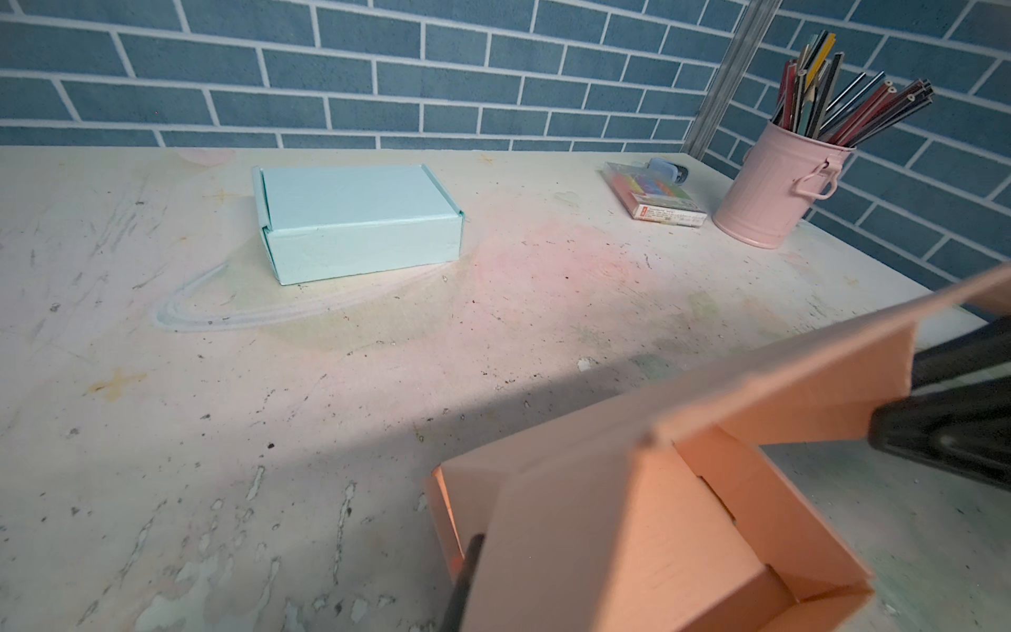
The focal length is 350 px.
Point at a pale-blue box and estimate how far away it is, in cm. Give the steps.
Position in the image: (345, 220)
Opposite edges: (261, 227), (452, 200)
Size in the image = sqrt((452 - 261)^2 + (227 - 200)^2) = 193 px
Real size: about 15.1 cm
Depth = focal length * real size / size in the image = 350 * 15.1 / 193 = 27.4 cm
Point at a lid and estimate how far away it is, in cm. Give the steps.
Position in the image: (314, 196)
Opposite edges: (266, 200), (440, 187)
Size in the image = sqrt((440 - 266)^2 + (200 - 187)^2) = 174 px
Real size: about 14.5 cm
Depth = focal length * real size / size in the image = 350 * 14.5 / 174 = 29.2 cm
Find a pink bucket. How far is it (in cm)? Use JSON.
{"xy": [791, 165], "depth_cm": 40.8}
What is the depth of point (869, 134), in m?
0.381
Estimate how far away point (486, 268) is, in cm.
33.5
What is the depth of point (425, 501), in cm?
18.4
